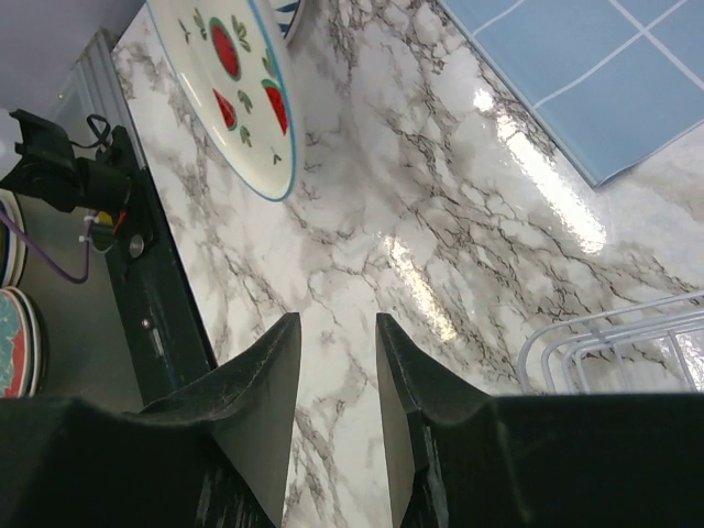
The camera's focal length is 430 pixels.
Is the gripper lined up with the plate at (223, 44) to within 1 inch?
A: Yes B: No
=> B
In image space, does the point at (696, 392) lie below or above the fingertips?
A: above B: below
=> B
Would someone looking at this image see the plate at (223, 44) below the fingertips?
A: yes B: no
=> B
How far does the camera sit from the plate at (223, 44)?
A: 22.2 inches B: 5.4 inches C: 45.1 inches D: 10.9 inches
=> D
